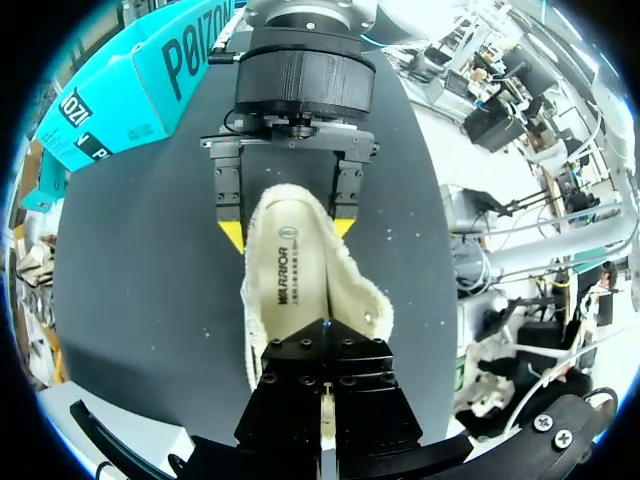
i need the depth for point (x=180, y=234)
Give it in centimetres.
19 centimetres
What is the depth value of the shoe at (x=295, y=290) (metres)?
0.18 metres
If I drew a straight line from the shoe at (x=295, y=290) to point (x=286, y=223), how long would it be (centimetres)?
6 centimetres
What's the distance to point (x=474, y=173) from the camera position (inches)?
59 inches
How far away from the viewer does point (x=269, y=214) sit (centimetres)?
19 centimetres
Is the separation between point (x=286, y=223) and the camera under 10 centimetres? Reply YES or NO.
NO
